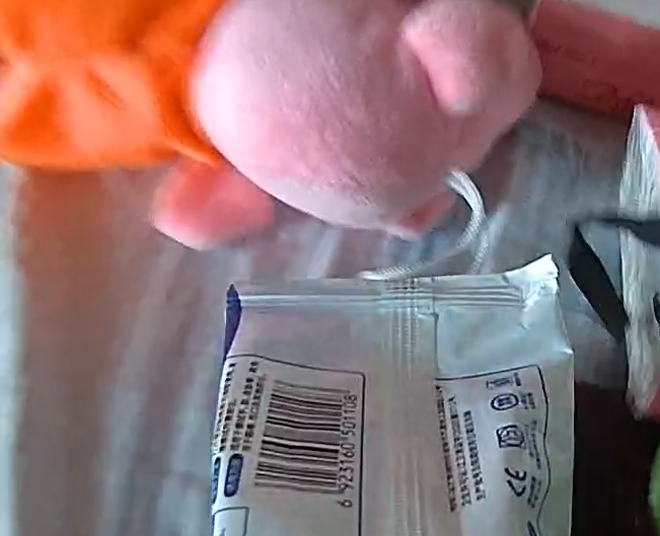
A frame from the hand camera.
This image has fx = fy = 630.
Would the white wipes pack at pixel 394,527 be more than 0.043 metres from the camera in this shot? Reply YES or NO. YES
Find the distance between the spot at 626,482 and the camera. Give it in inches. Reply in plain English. Relative to the camera, the spot at 626,482 sits at a depth of 5.7 inches.
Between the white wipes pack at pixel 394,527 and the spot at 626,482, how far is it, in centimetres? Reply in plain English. The distance separating the spot at 626,482 and the white wipes pack at pixel 394,527 is roughly 8.6 centimetres.
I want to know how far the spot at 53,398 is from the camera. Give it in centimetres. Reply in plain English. The spot at 53,398 appears at a camera distance of 17.3 centimetres.
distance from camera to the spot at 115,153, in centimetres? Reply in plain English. In this image, the depth of the spot at 115,153 is roughly 18.2 centimetres.
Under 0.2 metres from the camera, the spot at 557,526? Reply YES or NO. YES
